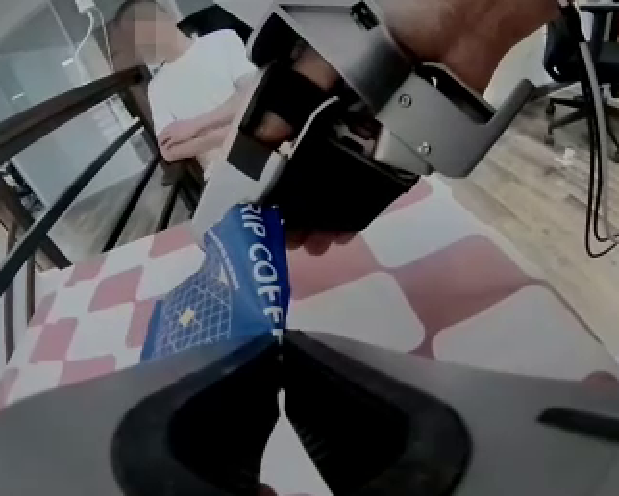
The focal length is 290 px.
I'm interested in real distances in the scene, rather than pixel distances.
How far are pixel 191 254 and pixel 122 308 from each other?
0.11 m

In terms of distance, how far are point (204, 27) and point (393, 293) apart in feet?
4.02

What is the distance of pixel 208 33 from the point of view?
0.91m

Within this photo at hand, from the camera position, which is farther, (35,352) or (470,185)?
(470,185)

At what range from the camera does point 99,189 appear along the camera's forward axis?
3.37m

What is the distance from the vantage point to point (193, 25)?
0.89 m

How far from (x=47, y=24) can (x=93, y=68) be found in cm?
83.6

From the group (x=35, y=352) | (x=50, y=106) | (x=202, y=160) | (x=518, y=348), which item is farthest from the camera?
(x=202, y=160)

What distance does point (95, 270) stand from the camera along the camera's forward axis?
0.38m

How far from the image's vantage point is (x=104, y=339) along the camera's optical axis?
0.28 meters

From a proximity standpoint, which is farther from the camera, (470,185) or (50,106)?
(470,185)

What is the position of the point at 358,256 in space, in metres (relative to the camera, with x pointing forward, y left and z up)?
(0.266, -0.044, -0.008)

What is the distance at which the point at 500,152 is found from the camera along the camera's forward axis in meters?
1.39

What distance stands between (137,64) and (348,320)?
5.001 feet

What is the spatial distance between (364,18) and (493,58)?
74 mm

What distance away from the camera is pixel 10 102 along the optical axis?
7.361 feet

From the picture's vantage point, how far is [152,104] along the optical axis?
3.147 feet

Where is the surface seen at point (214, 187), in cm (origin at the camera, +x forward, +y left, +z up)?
(13.1, 4.5, 2.8)

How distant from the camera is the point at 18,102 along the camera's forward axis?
7.695 ft

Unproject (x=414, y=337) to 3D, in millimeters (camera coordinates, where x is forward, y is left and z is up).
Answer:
(201, -72, -63)

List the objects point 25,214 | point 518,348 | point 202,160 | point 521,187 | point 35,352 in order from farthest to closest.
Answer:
point 25,214
point 521,187
point 202,160
point 35,352
point 518,348

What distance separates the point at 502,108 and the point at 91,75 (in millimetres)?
3956
